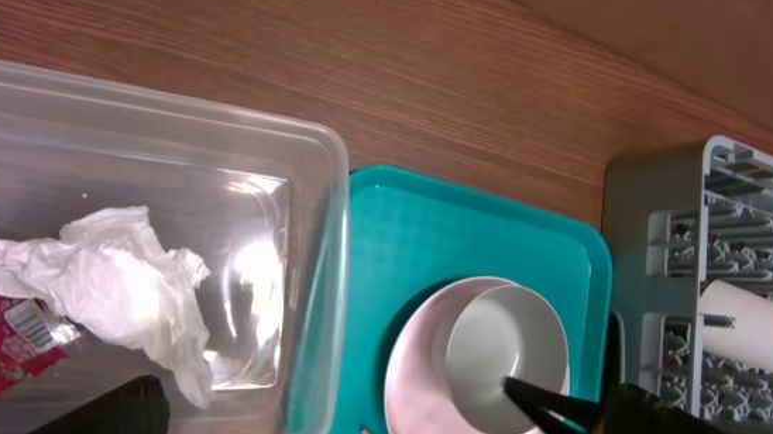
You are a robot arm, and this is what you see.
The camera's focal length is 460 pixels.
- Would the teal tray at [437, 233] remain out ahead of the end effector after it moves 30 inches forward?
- Nope.
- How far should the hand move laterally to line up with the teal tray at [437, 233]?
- Right 1.7 inches.
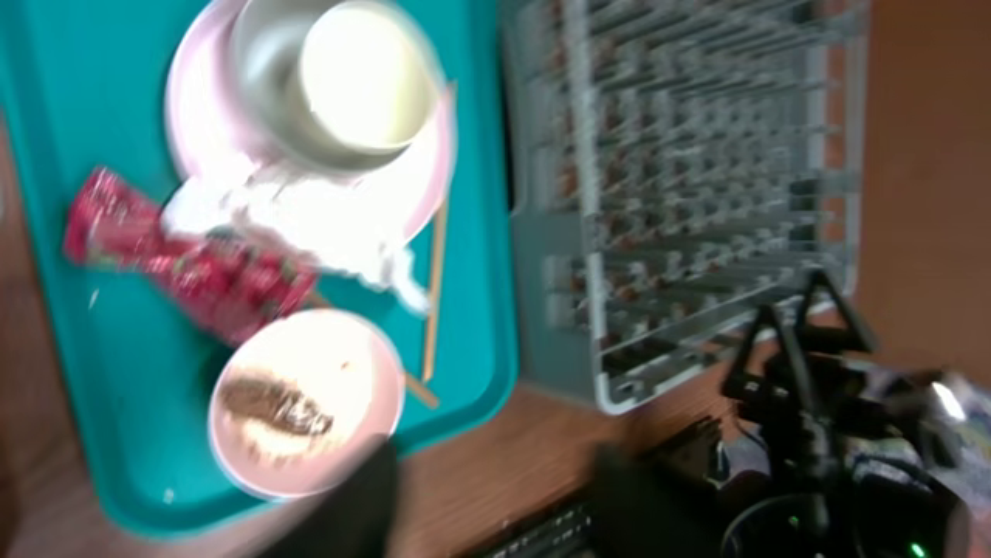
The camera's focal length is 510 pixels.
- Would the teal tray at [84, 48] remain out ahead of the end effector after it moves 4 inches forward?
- Yep.
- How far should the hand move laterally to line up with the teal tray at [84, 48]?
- Left 8.9 inches.
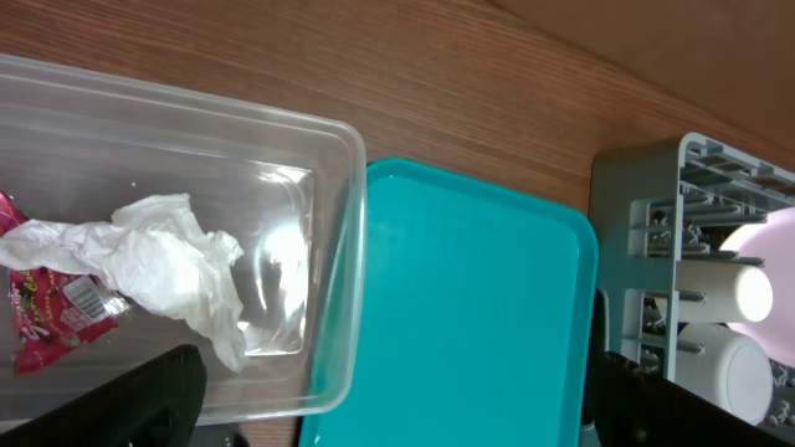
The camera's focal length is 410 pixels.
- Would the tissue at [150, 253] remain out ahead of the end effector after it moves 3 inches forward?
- Yep.
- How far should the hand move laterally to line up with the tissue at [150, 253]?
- Left 6.3 inches.
